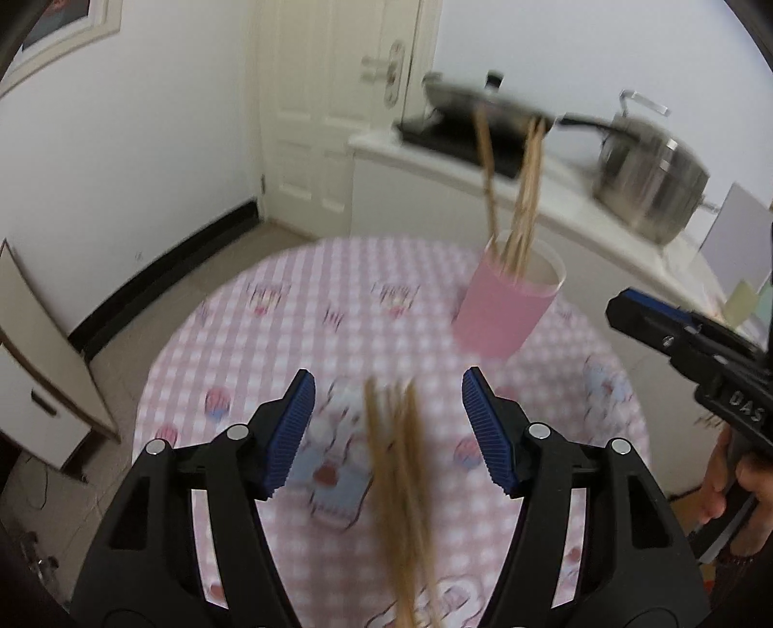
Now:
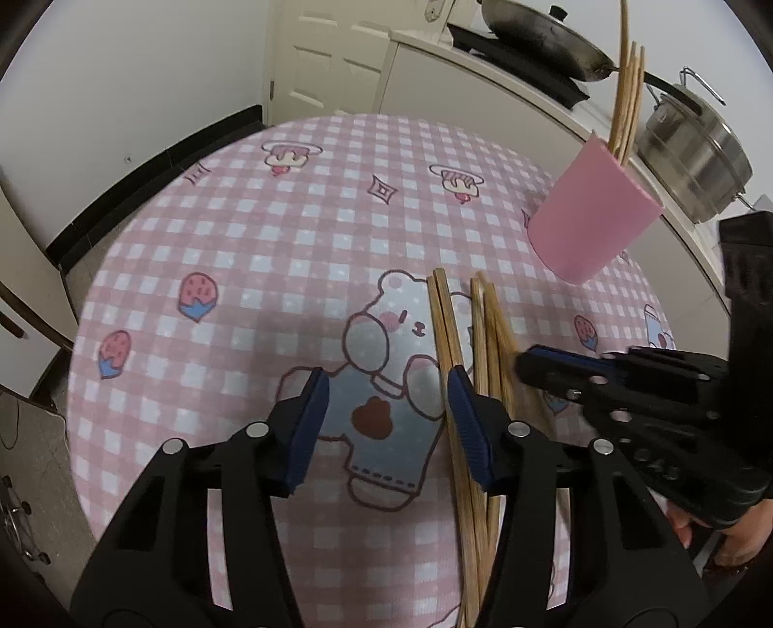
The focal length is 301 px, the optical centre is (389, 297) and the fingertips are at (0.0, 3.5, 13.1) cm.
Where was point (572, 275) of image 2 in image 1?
[496, 353]
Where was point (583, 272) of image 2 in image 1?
[504, 351]
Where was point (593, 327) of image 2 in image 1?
[516, 393]
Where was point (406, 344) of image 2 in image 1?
[347, 430]
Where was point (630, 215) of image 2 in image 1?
[524, 312]
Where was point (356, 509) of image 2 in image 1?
[317, 528]
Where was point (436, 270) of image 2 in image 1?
[370, 376]
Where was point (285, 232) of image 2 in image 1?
[268, 359]
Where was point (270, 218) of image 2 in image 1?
[257, 349]
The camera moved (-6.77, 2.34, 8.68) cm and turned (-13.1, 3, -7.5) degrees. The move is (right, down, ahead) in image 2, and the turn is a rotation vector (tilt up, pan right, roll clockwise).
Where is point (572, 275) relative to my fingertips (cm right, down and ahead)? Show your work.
Same point in image 1: (496, 353)
Lens distortion: too large to triangulate
Depth by eye ≈ 21.7 cm
Right of the camera ≈ 15.3 cm
Down from the camera ≈ -1.9 cm
Offset = (right, down, depth) - fingertips = (15.3, -1.9, 21.7) - (0.0, 3.5, 13.1) = (15.3, -5.4, 8.6) cm
Between the fingers? no
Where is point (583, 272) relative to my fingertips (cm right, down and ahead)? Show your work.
Same point in image 1: (504, 351)
Lens distortion: too large to triangulate
Depth by eye ≈ 21.2 cm
Right of the camera ≈ 16.3 cm
Down from the camera ≈ -2.1 cm
Offset = (right, down, depth) - fingertips = (16.3, -2.1, 21.2) - (0.0, 3.5, 13.1) = (16.3, -5.6, 8.1) cm
Between the fingers? no
